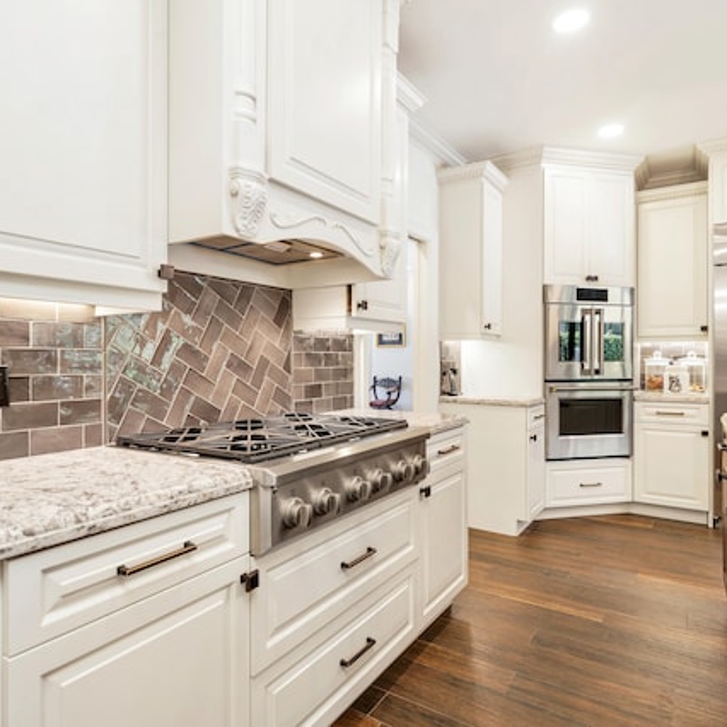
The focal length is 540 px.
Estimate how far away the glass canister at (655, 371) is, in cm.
460.5
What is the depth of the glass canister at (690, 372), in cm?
445.3
